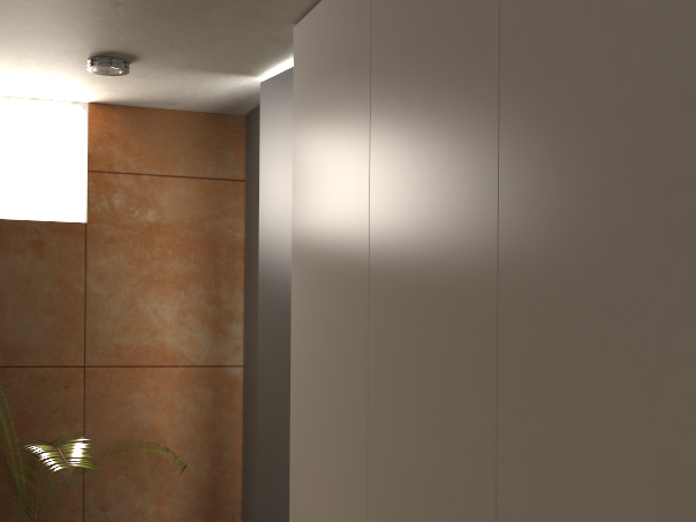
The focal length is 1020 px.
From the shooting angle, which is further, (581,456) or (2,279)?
(2,279)

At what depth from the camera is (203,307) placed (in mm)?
5282

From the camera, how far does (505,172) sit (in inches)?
89.2

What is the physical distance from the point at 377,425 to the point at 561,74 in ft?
4.12

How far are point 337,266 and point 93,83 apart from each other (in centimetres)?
204

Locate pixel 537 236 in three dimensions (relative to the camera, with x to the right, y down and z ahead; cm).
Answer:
(39, -5, 212)

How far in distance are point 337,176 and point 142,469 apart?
2.44m

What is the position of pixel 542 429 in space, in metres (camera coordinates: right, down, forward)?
(0.40, 0.34, 2.07)

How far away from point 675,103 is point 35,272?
3904 millimetres

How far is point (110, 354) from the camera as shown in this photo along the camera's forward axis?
16.7 ft

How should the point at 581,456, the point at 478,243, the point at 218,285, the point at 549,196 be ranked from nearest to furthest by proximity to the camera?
the point at 581,456 → the point at 549,196 → the point at 478,243 → the point at 218,285

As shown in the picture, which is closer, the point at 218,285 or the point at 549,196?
the point at 549,196

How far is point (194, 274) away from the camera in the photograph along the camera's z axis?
528cm

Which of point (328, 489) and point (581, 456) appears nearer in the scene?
point (581, 456)

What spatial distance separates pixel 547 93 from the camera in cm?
211

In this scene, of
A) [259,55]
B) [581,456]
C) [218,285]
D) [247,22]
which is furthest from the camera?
[218,285]

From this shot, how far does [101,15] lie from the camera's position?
3785 millimetres

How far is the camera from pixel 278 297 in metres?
4.37

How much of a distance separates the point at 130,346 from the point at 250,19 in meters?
2.01

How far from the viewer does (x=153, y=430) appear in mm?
5148

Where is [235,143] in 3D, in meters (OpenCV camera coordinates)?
(-0.59, -0.61, 5.40)

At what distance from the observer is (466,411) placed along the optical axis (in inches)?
94.3

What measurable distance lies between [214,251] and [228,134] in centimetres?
62
